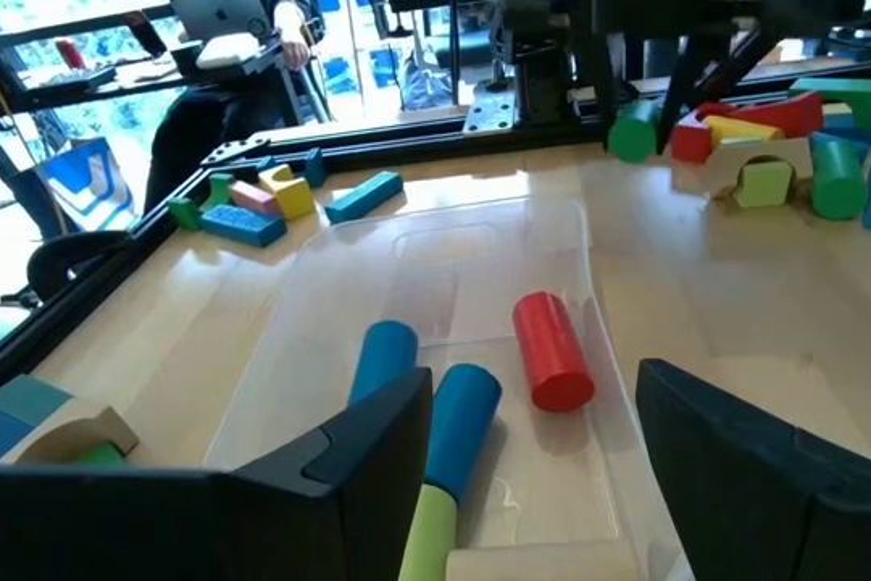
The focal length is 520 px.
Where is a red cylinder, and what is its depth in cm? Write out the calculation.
Position in the image: (550, 349)
Edges: (521, 359), (579, 345)
Apparent size = √((579 - 521)² + (359 - 345)²) = 60 px
Real size ≈ 2.8 cm
Distance from the camera = focal length · real size / apparent size = 520 · 2.8 / 60 = 24.3 cm
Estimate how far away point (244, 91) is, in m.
1.911
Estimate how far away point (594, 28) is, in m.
0.304
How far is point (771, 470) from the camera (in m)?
0.063
